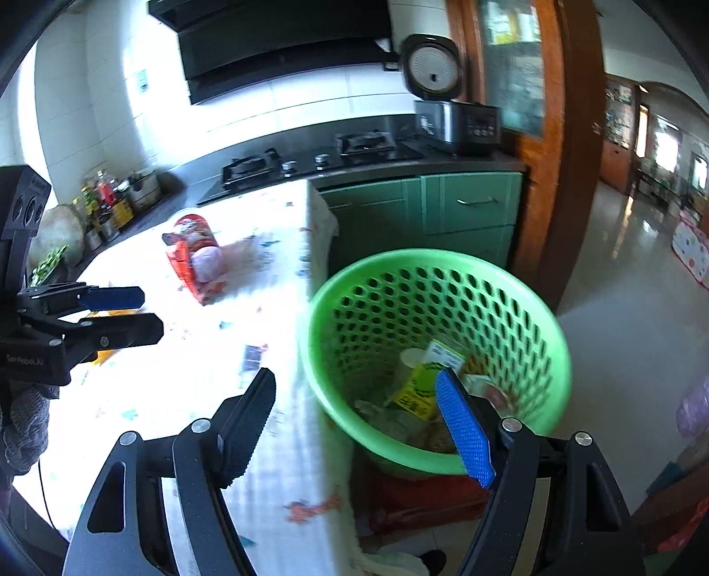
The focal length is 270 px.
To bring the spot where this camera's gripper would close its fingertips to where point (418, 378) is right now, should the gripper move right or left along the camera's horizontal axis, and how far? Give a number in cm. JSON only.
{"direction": "right", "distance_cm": 8.5}

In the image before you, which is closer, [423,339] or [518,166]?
[423,339]

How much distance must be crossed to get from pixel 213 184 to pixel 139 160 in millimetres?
592

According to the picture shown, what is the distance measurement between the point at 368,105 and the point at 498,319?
1.14m

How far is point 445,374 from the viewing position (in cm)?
10.8

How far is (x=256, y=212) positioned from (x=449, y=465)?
1.772 ft

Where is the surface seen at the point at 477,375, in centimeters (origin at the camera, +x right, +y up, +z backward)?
(17.8, -10.6, -35.4)

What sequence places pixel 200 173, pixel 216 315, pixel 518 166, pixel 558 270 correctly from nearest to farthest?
pixel 216 315, pixel 518 166, pixel 558 270, pixel 200 173

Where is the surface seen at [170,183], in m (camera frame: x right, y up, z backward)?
(-0.904, 0.586, -1.037)

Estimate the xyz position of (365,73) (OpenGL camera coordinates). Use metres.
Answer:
(0.055, 1.007, -0.892)

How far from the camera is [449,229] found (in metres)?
0.87

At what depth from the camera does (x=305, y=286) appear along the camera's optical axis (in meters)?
0.31

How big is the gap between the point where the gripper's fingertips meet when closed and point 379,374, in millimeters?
313

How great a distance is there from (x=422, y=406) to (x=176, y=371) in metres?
0.30

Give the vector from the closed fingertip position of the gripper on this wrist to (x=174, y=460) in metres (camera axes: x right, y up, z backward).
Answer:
(-0.051, -0.008, 0.074)

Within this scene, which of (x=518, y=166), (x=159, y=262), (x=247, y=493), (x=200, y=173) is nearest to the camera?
(x=247, y=493)

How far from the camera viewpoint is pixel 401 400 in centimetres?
34.5

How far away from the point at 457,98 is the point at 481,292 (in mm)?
1006

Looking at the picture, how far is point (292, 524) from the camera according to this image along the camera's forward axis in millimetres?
126

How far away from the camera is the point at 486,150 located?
0.75 metres

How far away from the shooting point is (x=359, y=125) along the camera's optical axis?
1.05 metres

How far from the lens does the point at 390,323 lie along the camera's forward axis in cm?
39.5

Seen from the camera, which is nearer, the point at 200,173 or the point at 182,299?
the point at 182,299

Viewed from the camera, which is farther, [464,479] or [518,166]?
[518,166]

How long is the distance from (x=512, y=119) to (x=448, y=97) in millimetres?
288

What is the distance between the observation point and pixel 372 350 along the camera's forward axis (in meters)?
0.40

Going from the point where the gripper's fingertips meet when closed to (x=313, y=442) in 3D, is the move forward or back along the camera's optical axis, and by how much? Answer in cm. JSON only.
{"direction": "forward", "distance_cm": 4.2}
